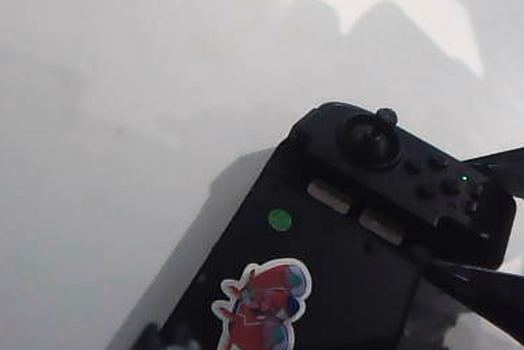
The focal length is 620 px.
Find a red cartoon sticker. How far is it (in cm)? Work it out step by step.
Location: (259, 310)
Edge pixels: (213, 312), (303, 312)
Size in the image = 303 - 213 = 90 px
Physical size ~ 3.5 cm
Distance from the camera = focal length * physical size / size in the image = 620 * 3.5 / 90 = 24.1 cm
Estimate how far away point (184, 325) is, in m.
0.23
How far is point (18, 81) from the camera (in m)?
0.29
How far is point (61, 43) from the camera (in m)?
0.31
